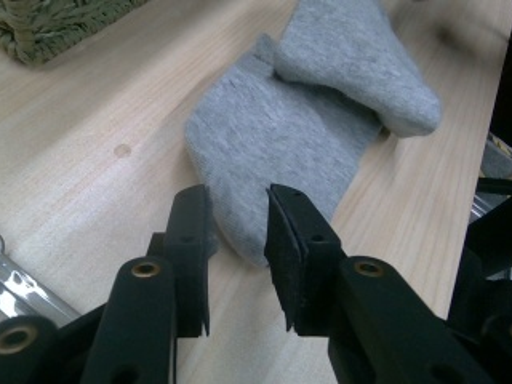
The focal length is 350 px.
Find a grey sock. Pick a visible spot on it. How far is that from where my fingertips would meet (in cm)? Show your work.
Where the fingertips would meet: at (235, 215), depth: about 11.4 cm
Grey sock: at (340, 52), depth: about 17.4 cm
Forward = object depth - fingertip depth = 17.4 - 11.4 = 6.0 cm
Right of the fingertips: about 5.8 cm
Down from the fingertips: about -7.8 cm
Straight-line distance = sqrt(forward^2 + right^2 + down^2) = sqrt(6.0^2 + 5.8^2 + (-7.8)^2) = 11.4 cm
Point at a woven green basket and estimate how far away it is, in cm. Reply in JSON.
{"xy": [36, 28], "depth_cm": 12.3}
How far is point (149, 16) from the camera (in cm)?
16.8
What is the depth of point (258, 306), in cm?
12.6
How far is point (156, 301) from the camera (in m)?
0.06
